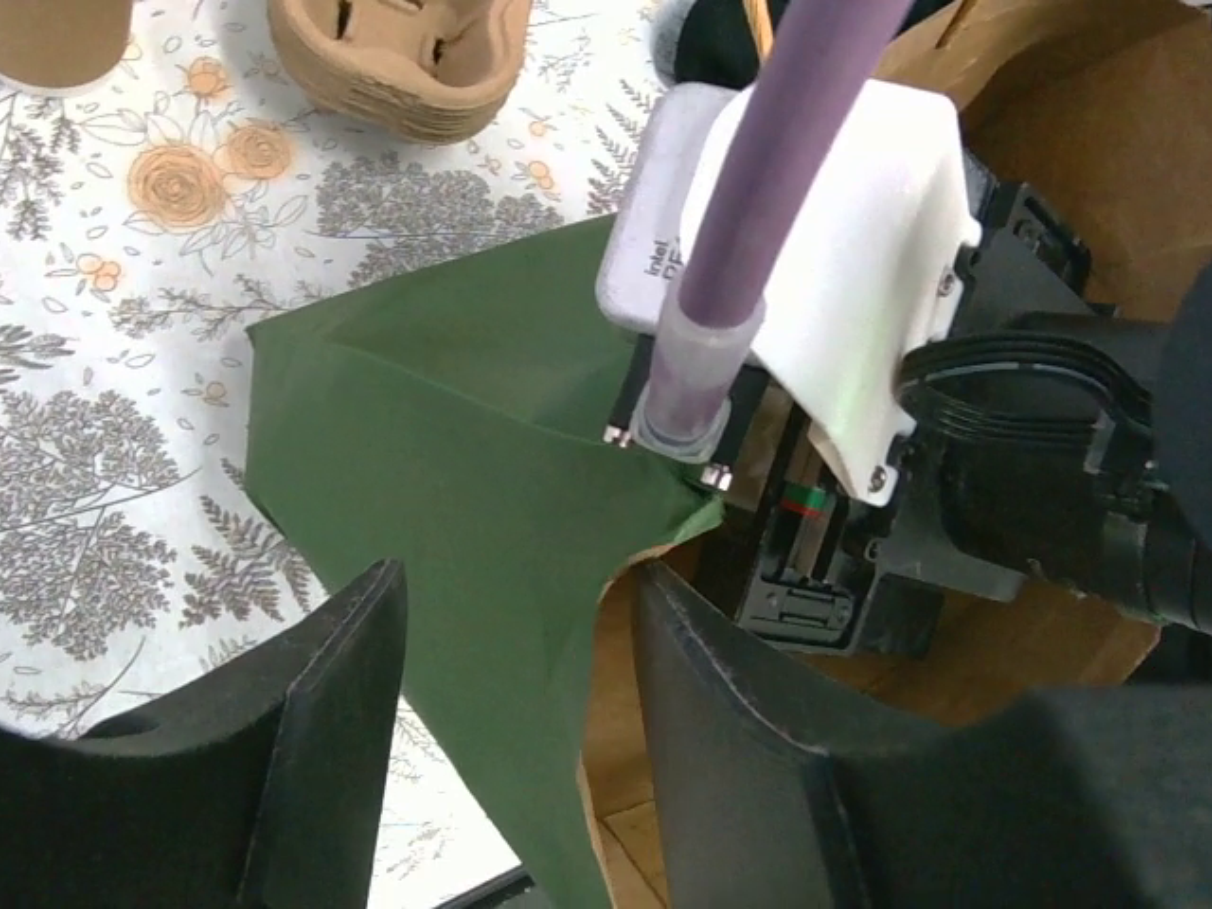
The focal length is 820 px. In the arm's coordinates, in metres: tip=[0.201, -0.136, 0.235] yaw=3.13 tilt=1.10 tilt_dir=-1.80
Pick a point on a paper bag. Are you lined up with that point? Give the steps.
Paper bag: at (1080, 80)
Going straight down, the gripper lands at: (503, 568)
Error right in the image ≈ 0.133 m
Error up in the image ≈ 0.119 m
Image right, in the arm's axes = (cos(yaw), sin(yaw)) = (cos(3.13), sin(3.13)) = (-1.000, 0.012)
Image up, in the arm's axes = (-sin(yaw), cos(yaw)) = (-0.012, -1.000)
Move = error right × image right + error up × image up = 0.133 × (-1.000, 0.012) + 0.119 × (-0.012, -1.000) = (-0.134, -0.117) m
New position = tip + move = (0.201, -0.136) + (-0.134, -0.117) = (0.067, -0.253) m
Length of the move = √((-0.134)² + (-0.117)²) = 0.178 m
Lined up (within 0.02 m)? 0.178 ≥ 0.02, so no
